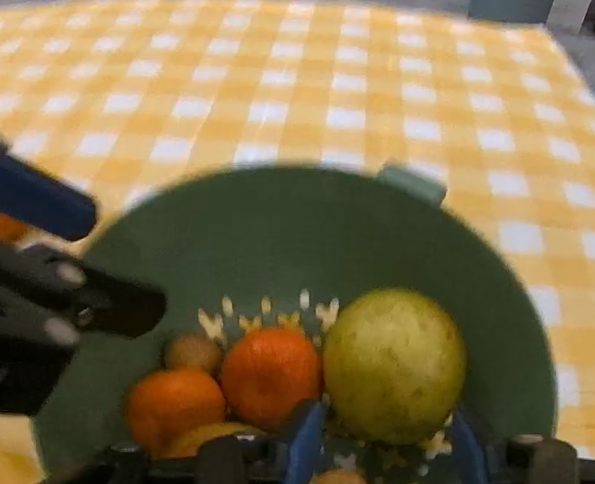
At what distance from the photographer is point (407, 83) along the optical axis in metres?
0.472

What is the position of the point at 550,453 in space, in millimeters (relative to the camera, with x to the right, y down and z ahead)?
(46, 39, 87)

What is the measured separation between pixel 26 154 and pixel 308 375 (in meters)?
0.298

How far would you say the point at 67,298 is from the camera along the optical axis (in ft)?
0.379

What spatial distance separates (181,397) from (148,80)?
0.331m

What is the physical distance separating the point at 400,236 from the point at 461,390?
7.7 centimetres

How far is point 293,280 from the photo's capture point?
0.952ft

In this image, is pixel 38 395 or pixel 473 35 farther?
pixel 473 35

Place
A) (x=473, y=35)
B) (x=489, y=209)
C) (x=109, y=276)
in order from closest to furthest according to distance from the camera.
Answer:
(x=109, y=276), (x=489, y=209), (x=473, y=35)

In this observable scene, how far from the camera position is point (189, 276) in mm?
268

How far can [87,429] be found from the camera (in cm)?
19.8

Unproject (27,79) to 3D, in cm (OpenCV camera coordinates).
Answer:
(-26.6, -15.8, 46.7)

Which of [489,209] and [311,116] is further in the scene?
[311,116]

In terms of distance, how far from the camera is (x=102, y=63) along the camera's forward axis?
483mm

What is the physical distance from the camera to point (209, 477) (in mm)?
84

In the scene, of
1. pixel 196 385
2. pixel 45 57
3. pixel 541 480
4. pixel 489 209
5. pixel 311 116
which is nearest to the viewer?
pixel 541 480

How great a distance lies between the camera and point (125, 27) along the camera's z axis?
21.16 inches

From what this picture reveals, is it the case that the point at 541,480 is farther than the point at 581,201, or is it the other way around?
the point at 581,201

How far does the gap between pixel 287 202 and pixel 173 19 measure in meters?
0.388

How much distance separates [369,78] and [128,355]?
0.339 meters

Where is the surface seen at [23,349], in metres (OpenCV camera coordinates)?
(-0.049, 0.018, 0.087)

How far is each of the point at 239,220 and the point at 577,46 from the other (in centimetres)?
176.5

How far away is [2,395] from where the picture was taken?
0.088m
